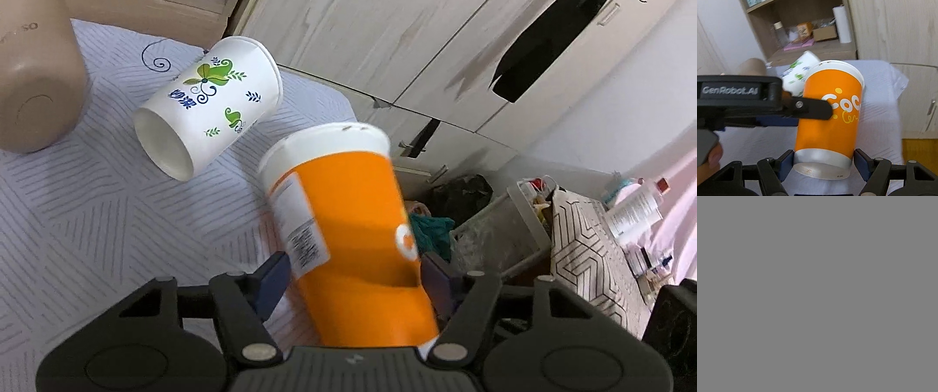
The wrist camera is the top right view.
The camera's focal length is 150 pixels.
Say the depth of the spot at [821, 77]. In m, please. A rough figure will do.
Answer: 0.15
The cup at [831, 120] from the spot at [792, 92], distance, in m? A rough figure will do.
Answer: 0.15
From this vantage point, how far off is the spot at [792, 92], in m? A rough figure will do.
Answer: 0.26
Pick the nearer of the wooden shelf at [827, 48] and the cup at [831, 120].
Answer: cup
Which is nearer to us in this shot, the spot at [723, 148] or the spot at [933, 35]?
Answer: spot at [723, 148]
